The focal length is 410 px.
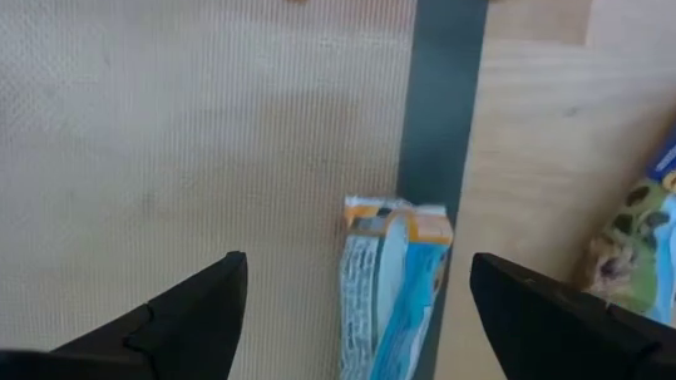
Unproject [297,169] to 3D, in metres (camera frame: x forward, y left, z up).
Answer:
(0.153, 0.015, 0.007)

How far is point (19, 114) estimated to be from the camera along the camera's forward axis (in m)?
0.142

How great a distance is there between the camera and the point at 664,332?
0.215 ft

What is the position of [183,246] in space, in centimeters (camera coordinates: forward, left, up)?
(15.4, 6.0, -2.2)

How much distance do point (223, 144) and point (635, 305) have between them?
161mm

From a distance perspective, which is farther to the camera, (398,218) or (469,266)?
(469,266)

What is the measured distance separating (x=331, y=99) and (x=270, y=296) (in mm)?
80

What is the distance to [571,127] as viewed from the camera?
15.8cm

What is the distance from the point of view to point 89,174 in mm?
147

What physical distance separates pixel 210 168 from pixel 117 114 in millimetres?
38

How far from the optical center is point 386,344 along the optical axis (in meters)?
0.136

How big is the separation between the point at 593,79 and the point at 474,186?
59 millimetres

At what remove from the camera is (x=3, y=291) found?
151mm

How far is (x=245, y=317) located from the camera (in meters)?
0.160

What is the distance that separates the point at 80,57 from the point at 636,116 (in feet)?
0.680

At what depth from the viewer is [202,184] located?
0.496ft

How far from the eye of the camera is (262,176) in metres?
0.152

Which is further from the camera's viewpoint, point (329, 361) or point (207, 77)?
point (329, 361)

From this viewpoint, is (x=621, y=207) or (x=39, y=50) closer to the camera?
(x=39, y=50)

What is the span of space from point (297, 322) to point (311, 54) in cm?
10.4

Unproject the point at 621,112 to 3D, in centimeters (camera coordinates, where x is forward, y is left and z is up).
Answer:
(15.8, -10.8, 2.9)
